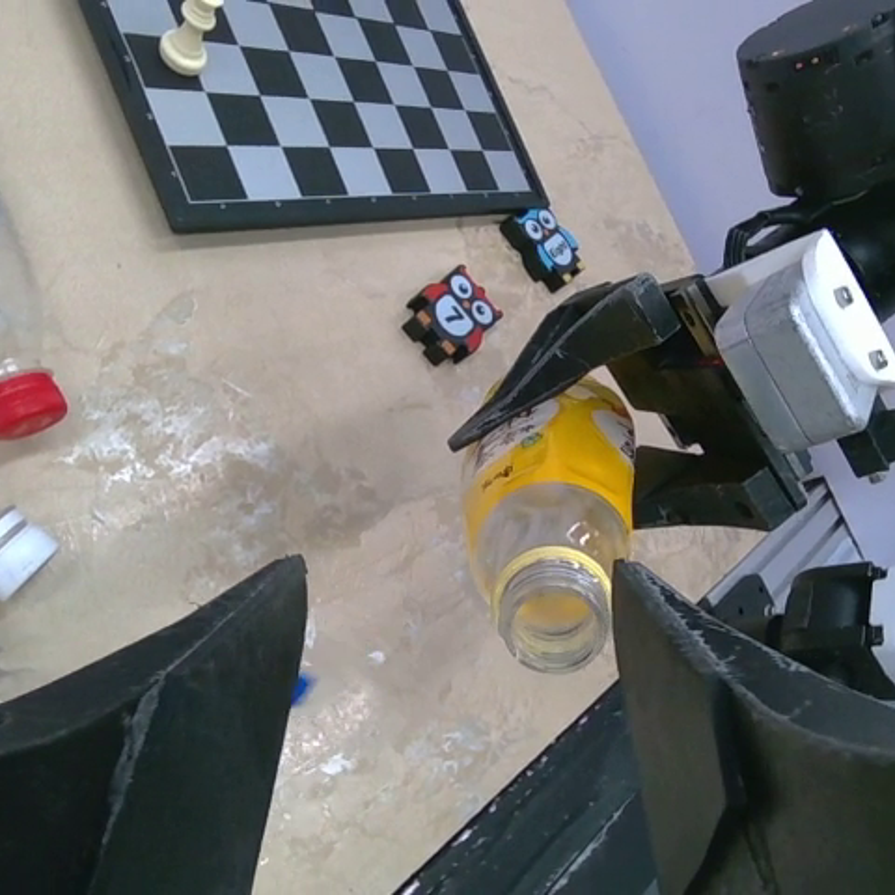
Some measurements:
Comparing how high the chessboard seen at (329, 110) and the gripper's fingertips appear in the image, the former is higher.
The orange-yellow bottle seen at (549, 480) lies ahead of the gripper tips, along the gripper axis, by 59 mm.
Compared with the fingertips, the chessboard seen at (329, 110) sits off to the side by 100 mm to the left.
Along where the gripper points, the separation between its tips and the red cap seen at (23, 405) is 134 mm.
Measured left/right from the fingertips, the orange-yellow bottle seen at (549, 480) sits 24 mm to the right.
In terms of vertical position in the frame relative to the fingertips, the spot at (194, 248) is further up.
